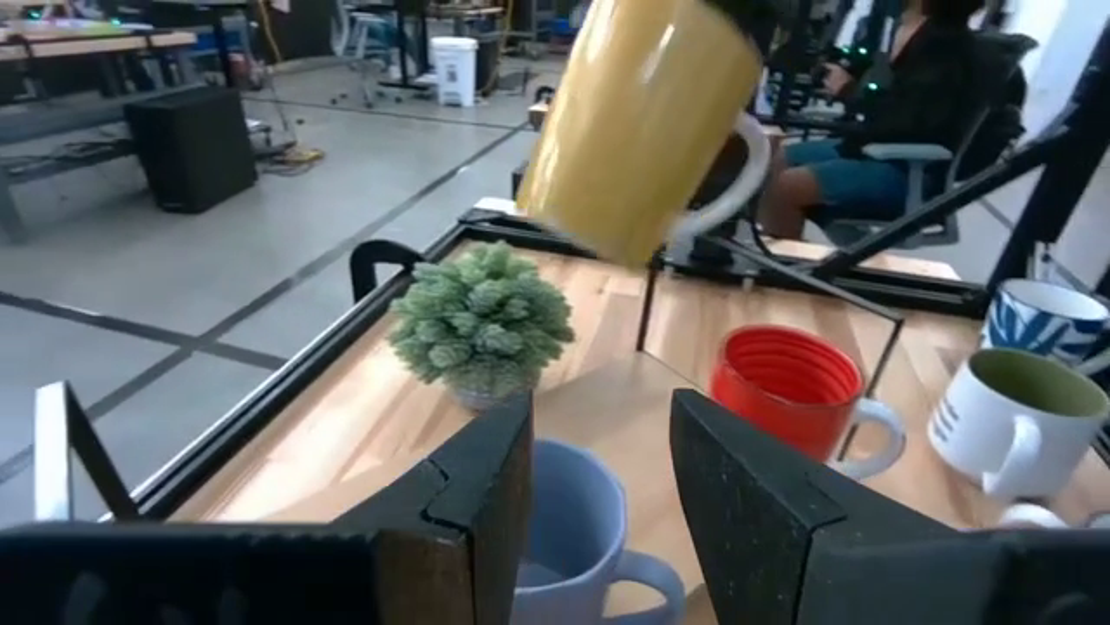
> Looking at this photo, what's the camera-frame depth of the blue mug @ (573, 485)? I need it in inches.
approx. 11.4 in
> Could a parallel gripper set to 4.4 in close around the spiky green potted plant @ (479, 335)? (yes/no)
no
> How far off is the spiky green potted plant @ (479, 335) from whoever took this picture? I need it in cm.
approx. 44.3 cm
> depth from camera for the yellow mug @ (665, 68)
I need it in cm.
approx. 24.3 cm
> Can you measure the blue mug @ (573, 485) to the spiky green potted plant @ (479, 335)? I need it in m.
approx. 0.183 m
